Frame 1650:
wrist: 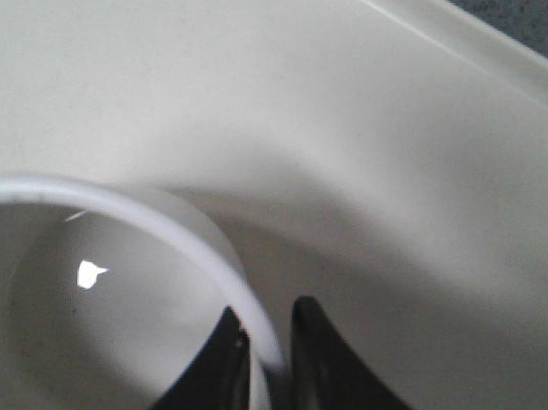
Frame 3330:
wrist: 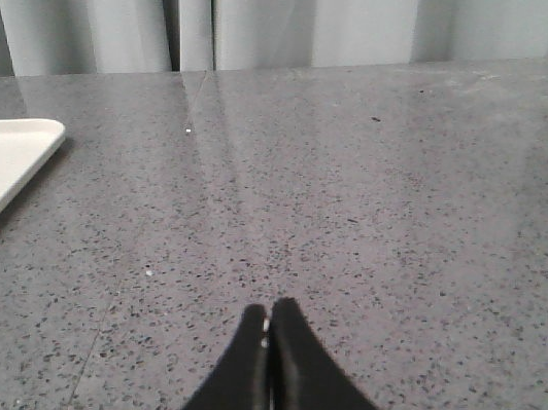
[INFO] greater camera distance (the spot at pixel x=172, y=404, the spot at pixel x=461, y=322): The spot at pixel x=461, y=322
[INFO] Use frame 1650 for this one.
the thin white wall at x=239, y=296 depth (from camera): 10.3 centimetres
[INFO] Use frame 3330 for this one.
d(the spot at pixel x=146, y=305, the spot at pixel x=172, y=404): 5.9 centimetres
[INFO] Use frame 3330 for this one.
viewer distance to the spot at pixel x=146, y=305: 23.6 centimetres
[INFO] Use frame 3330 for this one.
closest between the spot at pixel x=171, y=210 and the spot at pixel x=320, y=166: The spot at pixel x=171, y=210
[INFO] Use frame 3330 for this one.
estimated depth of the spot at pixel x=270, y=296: 23.9 centimetres
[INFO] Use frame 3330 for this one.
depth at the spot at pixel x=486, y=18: 62.4 centimetres
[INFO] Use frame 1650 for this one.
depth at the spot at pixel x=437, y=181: 17.5 centimetres
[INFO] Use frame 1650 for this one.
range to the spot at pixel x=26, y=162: 19.6 centimetres
